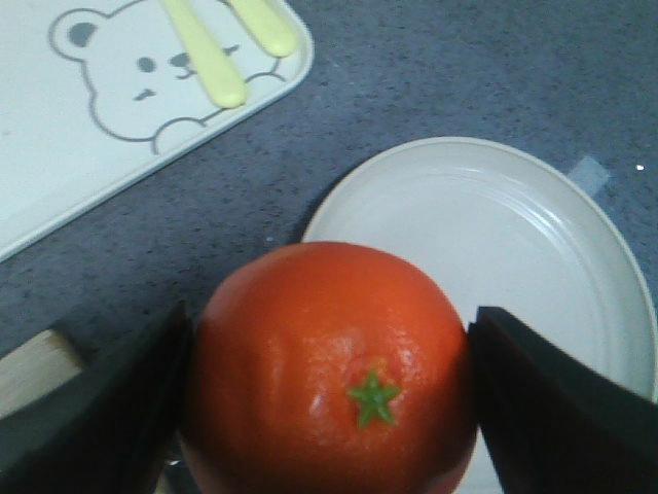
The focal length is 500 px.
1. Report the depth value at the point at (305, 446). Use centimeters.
8.4 cm
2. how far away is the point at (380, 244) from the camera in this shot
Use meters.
0.276 m
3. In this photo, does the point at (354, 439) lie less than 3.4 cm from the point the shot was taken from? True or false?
false
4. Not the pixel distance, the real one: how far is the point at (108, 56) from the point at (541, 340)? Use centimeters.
27.1 cm
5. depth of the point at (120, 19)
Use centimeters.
28.9 cm
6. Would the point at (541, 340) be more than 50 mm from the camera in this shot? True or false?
true
